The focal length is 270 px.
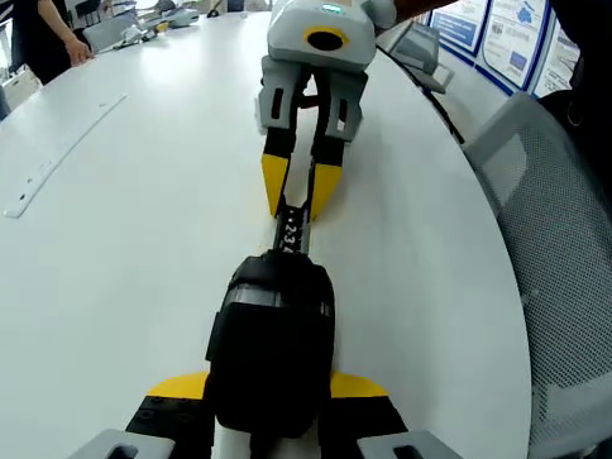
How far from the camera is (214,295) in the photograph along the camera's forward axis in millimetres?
176

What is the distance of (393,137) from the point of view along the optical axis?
1.131ft

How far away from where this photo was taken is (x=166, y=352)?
143mm

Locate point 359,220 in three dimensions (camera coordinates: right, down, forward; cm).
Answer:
(4.9, -0.8, 23.8)

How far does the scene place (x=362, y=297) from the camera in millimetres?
190

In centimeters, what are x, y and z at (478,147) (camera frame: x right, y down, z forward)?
(27.8, -13.5, 34.7)

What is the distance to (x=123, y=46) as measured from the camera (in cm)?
67.5

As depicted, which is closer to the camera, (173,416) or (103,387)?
(173,416)

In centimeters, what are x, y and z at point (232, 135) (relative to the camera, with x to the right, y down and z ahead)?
(-8.5, -11.3, 29.4)

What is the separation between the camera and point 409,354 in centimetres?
17.2

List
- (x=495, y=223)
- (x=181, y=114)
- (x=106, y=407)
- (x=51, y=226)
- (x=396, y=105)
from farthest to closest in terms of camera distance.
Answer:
(x=396, y=105), (x=181, y=114), (x=495, y=223), (x=51, y=226), (x=106, y=407)

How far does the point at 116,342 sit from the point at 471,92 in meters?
2.811

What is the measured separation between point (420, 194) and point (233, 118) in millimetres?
249

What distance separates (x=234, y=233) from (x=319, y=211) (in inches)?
2.79

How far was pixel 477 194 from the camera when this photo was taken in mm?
302

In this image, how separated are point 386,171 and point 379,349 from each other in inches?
7.73

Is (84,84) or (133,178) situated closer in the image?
(133,178)

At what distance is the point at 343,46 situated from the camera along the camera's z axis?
0.490ft

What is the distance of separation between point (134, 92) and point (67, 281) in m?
0.392

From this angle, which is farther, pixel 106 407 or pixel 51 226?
pixel 51 226

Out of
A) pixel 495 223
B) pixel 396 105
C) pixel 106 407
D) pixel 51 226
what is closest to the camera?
pixel 106 407

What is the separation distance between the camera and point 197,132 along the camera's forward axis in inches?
11.60

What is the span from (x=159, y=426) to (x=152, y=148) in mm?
298
